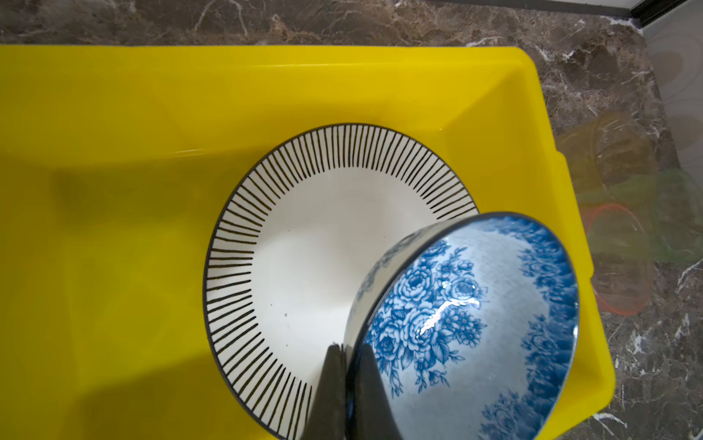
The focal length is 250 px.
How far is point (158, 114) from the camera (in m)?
0.14
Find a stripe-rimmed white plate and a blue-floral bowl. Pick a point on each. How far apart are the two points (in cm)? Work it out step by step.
Stripe-rimmed white plate: at (350, 185), depth ≈ 19.8 cm
Blue-floral bowl: at (465, 314), depth ≈ 13.9 cm
Difference across the image ≈ 9.9 cm
Depth difference = 19.8 - 13.9 = 5.9 cm
Straight-line distance = sqrt(difference across the image^2 + depth difference^2) = sqrt(9.9^2 + 5.9^2) = 11.5 cm
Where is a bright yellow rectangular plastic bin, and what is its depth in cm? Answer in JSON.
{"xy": [135, 132], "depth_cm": 15.4}
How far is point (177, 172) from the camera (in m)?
0.19
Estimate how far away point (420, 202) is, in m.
0.21
